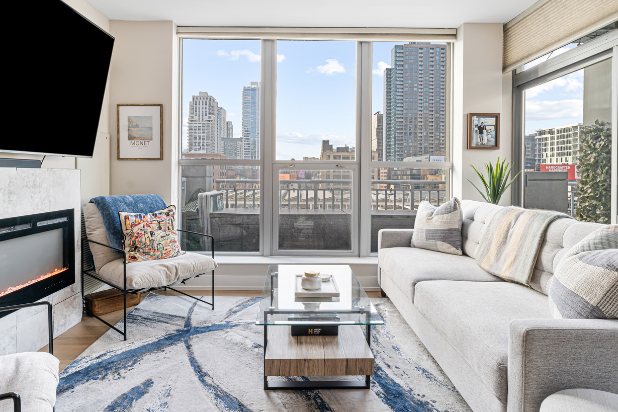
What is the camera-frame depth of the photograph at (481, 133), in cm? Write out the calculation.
Edges: (483, 113), (483, 149)
True size parallel to the image plane ≈ 35.4 cm
Size in the image = 149 - 113 = 36 px
Focal length ≈ 360 px
Depth = focal length · true size / size in the image = 360 · 35.4 / 36 = 354.0 cm
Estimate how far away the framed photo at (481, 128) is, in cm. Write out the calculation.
Edges: (483, 113), (483, 149)
True size parallel to the image plane ≈ 35.2 cm
Size in the image = 149 - 113 = 36 px
Depth = focal length · true size / size in the image = 360 · 35.2 / 36 = 352.0 cm
